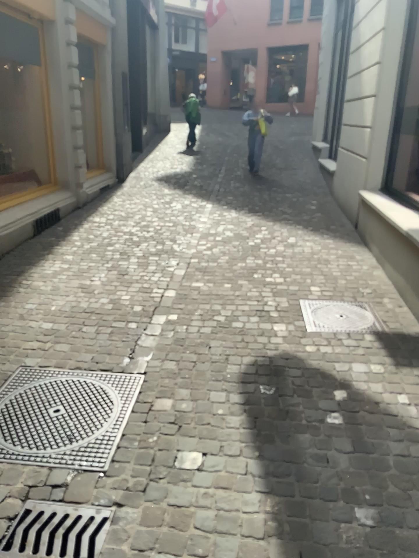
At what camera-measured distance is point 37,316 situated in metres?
3.60

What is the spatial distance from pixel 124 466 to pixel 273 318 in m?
1.85

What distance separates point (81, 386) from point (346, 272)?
2.91 meters

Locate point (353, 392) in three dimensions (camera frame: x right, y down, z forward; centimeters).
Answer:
(86, 71, 269)

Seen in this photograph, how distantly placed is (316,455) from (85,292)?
2600 millimetres

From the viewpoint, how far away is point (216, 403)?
261 centimetres

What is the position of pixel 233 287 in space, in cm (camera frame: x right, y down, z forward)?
(23, 14, 427)

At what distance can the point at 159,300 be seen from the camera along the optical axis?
3.98 m

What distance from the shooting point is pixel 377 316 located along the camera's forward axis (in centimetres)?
366

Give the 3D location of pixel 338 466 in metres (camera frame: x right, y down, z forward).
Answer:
(0.61, 0.91, 2.13)

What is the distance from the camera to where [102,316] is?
144 inches

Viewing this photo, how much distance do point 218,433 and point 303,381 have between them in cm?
72

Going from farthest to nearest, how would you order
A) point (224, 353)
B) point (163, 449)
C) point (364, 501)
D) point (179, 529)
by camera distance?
1. point (224, 353)
2. point (163, 449)
3. point (364, 501)
4. point (179, 529)

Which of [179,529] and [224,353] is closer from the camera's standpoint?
[179,529]

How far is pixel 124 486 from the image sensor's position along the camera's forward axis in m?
2.03

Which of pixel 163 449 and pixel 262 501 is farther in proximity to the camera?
pixel 163 449

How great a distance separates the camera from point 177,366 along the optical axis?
9.80ft

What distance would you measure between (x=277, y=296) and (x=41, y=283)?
2174 millimetres

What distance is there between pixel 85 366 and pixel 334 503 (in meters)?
1.73

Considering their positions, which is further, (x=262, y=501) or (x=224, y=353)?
(x=224, y=353)

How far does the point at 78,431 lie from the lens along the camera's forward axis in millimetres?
2393

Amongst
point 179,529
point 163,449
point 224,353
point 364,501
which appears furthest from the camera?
point 224,353

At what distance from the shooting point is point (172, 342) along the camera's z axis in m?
3.29
